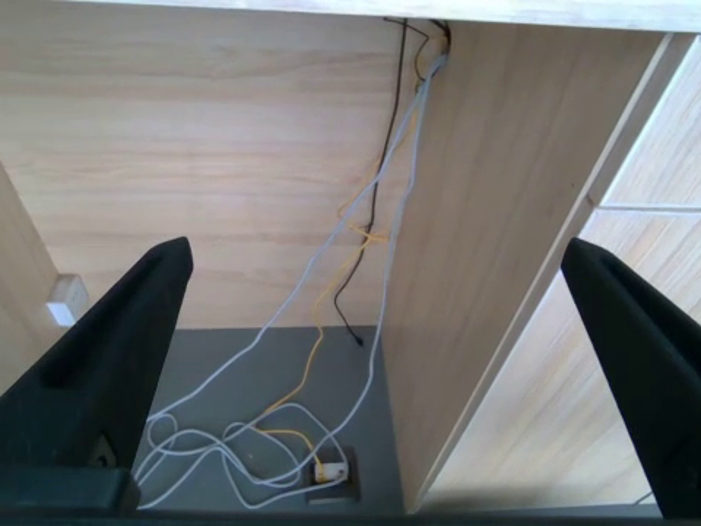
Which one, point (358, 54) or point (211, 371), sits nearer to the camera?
point (358, 54)

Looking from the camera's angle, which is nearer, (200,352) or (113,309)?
(113,309)

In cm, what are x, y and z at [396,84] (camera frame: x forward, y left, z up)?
(82.0, -7.8, 29.4)

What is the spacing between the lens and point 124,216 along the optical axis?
98.8cm

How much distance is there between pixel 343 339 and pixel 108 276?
0.568 metres

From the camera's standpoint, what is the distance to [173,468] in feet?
3.403

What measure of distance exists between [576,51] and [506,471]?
61.9cm

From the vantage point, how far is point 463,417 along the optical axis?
659 millimetres

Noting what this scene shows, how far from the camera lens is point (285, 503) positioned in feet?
3.327

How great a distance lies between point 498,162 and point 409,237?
41.2 centimetres

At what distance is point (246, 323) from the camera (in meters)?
1.251

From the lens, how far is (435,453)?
78.3cm

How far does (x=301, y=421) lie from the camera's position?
3.622 feet

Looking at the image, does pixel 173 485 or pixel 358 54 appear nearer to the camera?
pixel 358 54

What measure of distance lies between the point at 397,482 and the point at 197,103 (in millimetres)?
845

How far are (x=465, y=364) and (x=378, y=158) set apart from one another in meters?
0.438

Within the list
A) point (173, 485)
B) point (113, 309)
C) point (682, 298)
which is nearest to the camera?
point (113, 309)

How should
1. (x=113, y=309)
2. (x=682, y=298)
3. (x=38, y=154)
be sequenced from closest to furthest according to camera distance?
1. (x=113, y=309)
2. (x=682, y=298)
3. (x=38, y=154)

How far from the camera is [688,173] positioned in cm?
34.1

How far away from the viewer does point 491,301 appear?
561mm

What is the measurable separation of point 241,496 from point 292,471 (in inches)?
4.46

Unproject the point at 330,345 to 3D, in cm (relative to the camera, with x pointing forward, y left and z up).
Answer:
(122.7, 4.5, -20.8)

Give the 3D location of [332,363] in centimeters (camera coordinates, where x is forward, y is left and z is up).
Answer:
(119.8, 4.1, -24.6)
